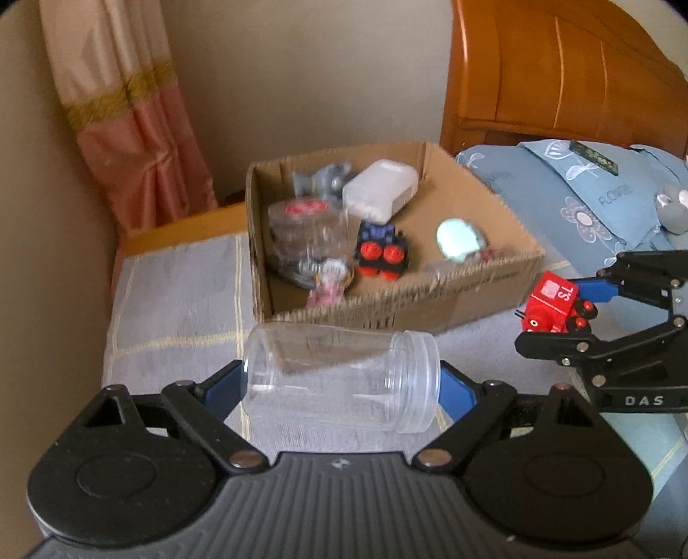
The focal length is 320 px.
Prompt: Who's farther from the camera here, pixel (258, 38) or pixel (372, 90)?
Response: pixel (372, 90)

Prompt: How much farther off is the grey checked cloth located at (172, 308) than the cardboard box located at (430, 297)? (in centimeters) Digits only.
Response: 6.9

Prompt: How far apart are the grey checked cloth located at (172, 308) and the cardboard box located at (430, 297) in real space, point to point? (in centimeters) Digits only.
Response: 25.5

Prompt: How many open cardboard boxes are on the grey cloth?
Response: There is one open cardboard box on the grey cloth.

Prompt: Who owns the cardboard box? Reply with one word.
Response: Unknown

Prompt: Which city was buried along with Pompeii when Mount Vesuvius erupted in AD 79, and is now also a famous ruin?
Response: Herculaneum was also buried by the eruption of Mount Vesuvius in AD 79.

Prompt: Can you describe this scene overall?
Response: An open cardboard box of small items sits on a grey cloth with yellow lines, next to a bed with a wooden headboard and blue floral bedding. A black gripper in front holds a clear plastic jar, and part of another black gripper is on the right. A pink curtain hangs on the left.

